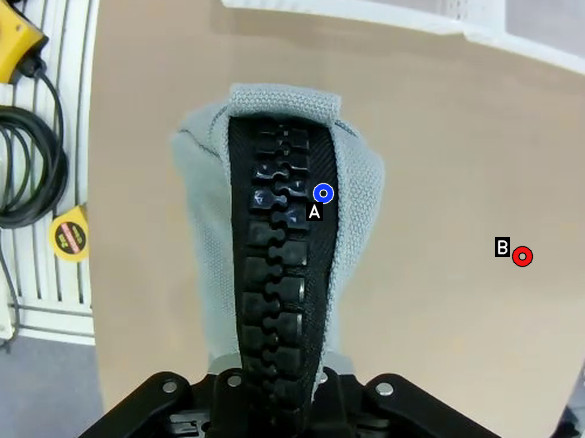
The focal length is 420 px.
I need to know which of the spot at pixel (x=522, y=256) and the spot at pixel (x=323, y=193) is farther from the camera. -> spot at pixel (x=522, y=256)
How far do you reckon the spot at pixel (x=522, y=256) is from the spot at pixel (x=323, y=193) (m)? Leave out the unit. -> 0.391
